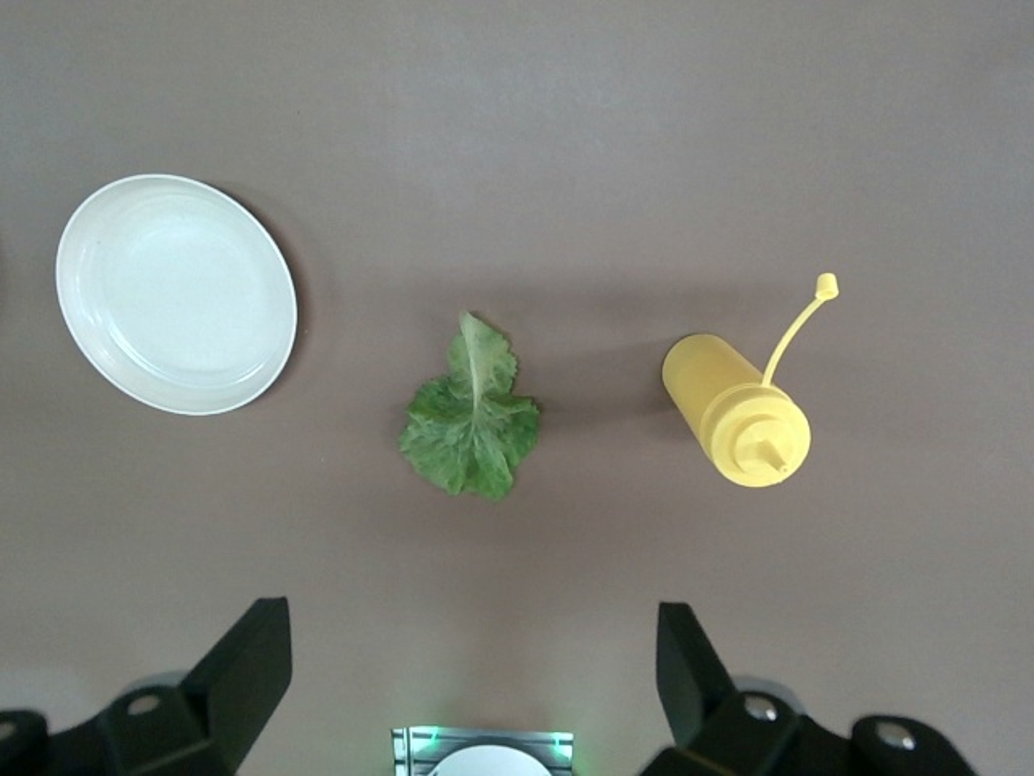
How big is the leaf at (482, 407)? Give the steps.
True size ~ 14.1 cm
Edges: (437, 486), (513, 355)
Apparent size = sqrt((513 - 437)**2 + (486 - 355)**2) = 151 px
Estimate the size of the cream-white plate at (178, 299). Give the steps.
True size ~ 20.1 cm
Edges: (84, 202), (267, 386)
Apparent size = sqrt((267 - 84)**2 + (386 - 202)**2) = 260 px
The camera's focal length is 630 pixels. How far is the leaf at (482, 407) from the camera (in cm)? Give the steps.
Distance = focal length * true size / apparent size = 630 * 14.1 / 151 = 58.8 cm
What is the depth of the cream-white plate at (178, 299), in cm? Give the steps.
Distance = focal length * true size / apparent size = 630 * 20.1 / 260 = 48.7 cm
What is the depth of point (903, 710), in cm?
65.1
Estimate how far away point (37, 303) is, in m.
0.542
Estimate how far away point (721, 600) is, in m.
0.616
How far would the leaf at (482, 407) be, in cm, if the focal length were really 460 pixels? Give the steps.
Distance = focal length * true size / apparent size = 460 * 14.1 / 151 = 43.0 cm
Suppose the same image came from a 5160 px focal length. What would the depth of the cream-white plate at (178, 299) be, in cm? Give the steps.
Distance = focal length * true size / apparent size = 5160 * 20.1 / 260 = 398.9 cm
